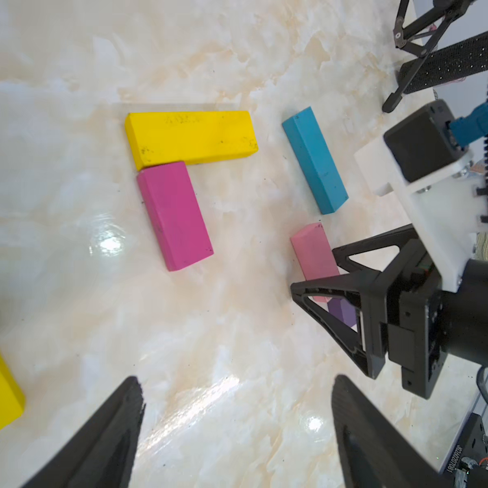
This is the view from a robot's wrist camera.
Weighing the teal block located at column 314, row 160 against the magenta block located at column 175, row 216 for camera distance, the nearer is the magenta block.
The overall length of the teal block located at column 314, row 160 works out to 8.8 centimetres.
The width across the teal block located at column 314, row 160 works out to 3.1 centimetres.
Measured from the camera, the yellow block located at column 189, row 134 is 17.6 centimetres away.
